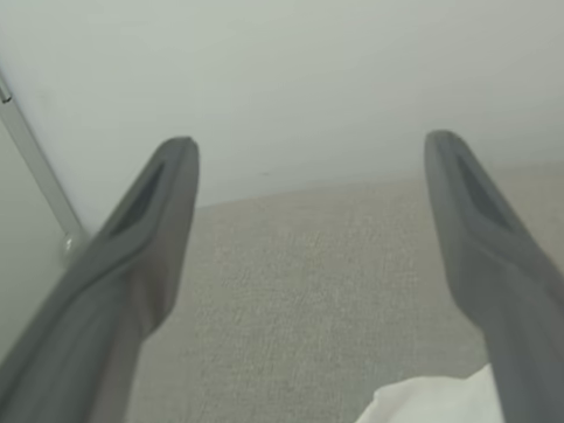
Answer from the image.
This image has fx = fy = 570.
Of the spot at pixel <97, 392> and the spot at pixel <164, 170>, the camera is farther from the spot at pixel <164, 170>.
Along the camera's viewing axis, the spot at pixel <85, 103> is 69.5 centimeters out.
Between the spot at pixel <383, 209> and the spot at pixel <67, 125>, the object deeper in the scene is the spot at pixel <67, 125>.
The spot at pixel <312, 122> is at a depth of 63.3 centimeters.
